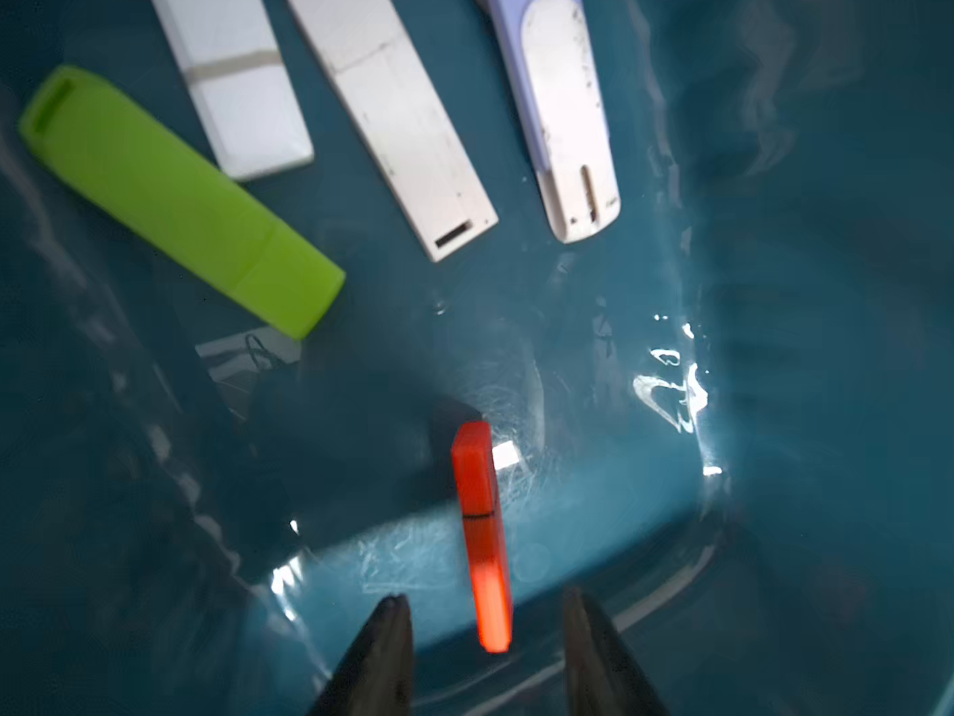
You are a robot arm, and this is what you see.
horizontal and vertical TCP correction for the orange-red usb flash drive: 0 in to the left, 1 in up
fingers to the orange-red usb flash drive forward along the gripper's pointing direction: 1 in
